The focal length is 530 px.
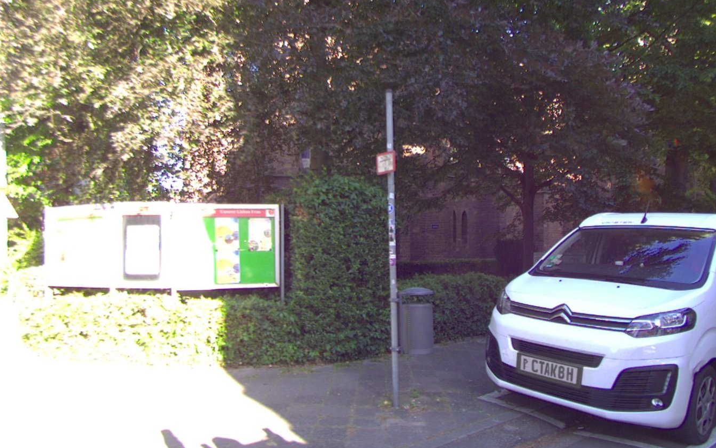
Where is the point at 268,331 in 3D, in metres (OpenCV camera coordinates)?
(-1.11, 1.28, 6.45)

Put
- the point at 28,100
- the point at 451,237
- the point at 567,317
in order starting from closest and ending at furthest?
the point at 567,317 < the point at 28,100 < the point at 451,237

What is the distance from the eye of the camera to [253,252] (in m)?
7.02

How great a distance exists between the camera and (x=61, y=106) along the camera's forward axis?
662 cm

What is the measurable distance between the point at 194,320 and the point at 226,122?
2294 mm

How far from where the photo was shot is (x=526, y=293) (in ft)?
16.6

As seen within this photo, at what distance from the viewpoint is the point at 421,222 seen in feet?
88.0

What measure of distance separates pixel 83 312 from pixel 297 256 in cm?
282

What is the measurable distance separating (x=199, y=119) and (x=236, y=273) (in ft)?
7.20

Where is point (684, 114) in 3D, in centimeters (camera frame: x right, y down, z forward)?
(874, -280, 1470)

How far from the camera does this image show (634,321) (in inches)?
169

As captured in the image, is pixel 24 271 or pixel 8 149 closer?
pixel 24 271

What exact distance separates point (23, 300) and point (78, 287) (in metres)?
0.70

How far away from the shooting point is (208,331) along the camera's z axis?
6349 millimetres

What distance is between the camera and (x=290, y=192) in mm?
7321

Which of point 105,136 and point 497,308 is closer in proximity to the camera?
point 497,308

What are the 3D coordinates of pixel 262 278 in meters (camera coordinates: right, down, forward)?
(-1.26, 0.70, 6.98)

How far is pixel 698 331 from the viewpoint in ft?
13.8

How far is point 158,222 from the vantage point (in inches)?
264

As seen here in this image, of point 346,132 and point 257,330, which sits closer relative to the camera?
point 257,330

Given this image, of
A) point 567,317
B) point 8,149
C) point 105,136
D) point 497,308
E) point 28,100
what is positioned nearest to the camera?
point 567,317

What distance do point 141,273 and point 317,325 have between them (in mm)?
2331

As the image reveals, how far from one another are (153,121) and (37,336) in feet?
11.5
